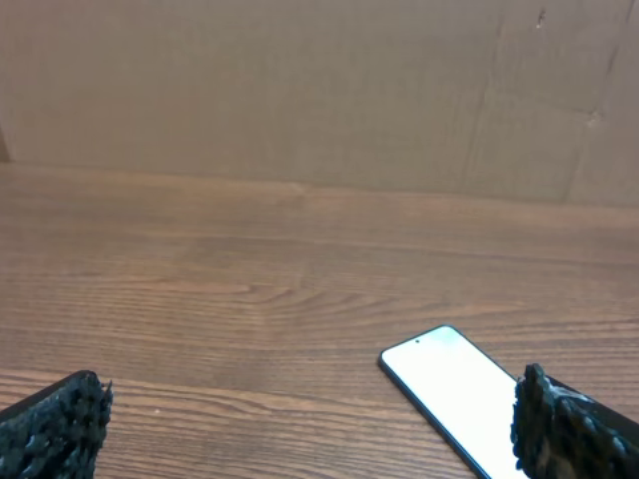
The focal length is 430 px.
which is deeper the spot at pixel (268, 109) or the spot at pixel (48, 228) spot at pixel (268, 109)
How far is the spot at pixel (510, 182) from where the picture was taken (inches)? Leave out the unit. 23.7
Does the spot at pixel (486, 64) appear deeper in the image than the spot at pixel (36, 378)? yes
Tell me how far into the scene the spot at pixel (280, 185) sits, measured from the camera. Use inches. Leave out the unit. 24.2
Is the spot at pixel (360, 434) less than 20in from the camera? yes
In the actual world, the spot at pixel (360, 434) is how far from the spot at pixel (280, 185) (inches)? Leave out the unit. 15.9
